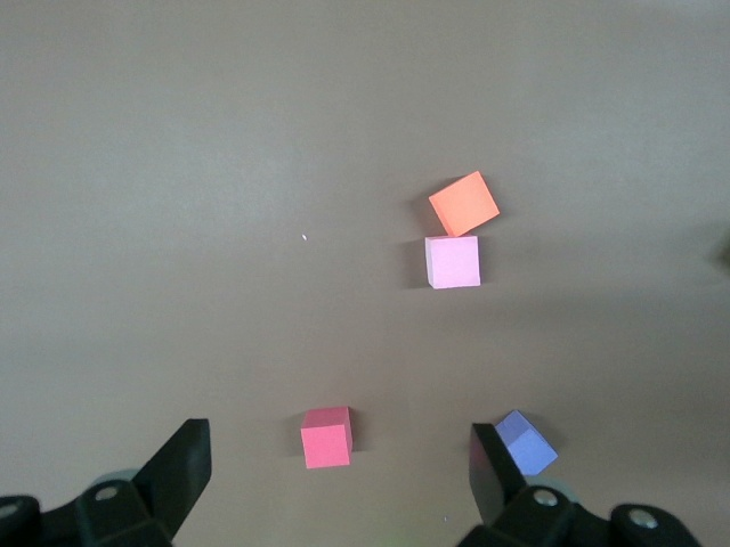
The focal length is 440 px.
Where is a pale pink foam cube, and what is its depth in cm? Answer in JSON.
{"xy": [454, 261], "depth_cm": 55.8}
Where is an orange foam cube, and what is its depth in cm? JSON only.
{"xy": [464, 203], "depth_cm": 54.7}
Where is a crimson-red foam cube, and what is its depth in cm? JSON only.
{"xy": [326, 437], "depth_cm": 59.9}
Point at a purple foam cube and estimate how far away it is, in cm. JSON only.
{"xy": [527, 443], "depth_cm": 60.2}
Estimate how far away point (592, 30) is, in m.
0.569
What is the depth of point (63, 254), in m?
0.622
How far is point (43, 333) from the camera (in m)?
0.641
